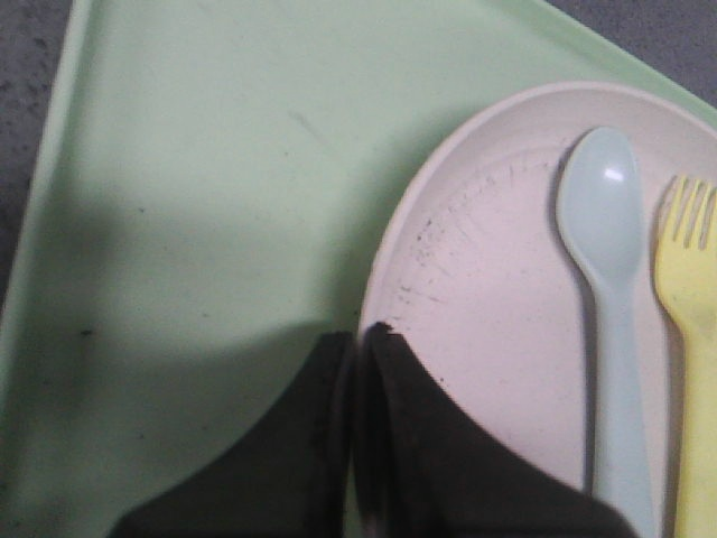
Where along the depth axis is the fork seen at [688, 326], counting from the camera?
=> 21.2 centimeters
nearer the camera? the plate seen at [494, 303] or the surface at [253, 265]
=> the surface at [253, 265]
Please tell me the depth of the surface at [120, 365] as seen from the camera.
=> 11.0 centimeters
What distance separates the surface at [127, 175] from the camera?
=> 12.2 centimeters
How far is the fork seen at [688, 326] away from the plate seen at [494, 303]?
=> 9.2 centimeters
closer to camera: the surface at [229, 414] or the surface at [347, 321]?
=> the surface at [229, 414]
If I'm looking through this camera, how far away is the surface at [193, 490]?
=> 6.2 centimeters
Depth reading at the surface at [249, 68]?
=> 14.8 centimeters
